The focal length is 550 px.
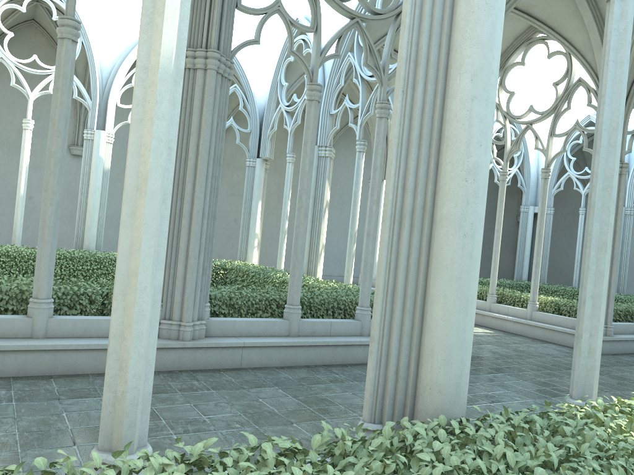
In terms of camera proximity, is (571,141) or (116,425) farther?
(571,141)

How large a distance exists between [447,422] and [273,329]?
508 cm

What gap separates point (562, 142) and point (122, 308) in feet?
81.0

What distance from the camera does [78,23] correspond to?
6.41 m

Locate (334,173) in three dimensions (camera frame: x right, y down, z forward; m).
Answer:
(0.72, -2.70, 23.18)

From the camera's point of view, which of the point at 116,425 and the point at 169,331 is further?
the point at 169,331

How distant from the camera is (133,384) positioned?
2.34m

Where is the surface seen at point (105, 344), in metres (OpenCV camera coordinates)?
(-2.45, 1.24, 6.35)

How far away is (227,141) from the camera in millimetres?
20700

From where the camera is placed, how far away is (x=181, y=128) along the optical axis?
276 inches

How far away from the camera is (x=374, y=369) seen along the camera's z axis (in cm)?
308

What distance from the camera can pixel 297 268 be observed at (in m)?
8.00

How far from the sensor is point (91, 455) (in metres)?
2.35

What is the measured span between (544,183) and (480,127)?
11.4 meters

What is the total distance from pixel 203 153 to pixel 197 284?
5.52ft

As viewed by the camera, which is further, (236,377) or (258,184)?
(258,184)

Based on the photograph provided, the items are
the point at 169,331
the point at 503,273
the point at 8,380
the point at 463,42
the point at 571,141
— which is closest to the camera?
the point at 463,42

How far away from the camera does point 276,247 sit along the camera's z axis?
72.0 ft

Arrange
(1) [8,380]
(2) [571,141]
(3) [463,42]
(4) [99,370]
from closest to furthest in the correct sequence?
1. (3) [463,42]
2. (1) [8,380]
3. (4) [99,370]
4. (2) [571,141]

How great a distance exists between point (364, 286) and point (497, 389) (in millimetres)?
2453

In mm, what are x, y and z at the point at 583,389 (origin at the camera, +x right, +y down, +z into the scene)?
(1969, 1128, 4056)

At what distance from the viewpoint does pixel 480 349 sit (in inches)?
414

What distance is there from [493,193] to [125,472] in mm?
28066
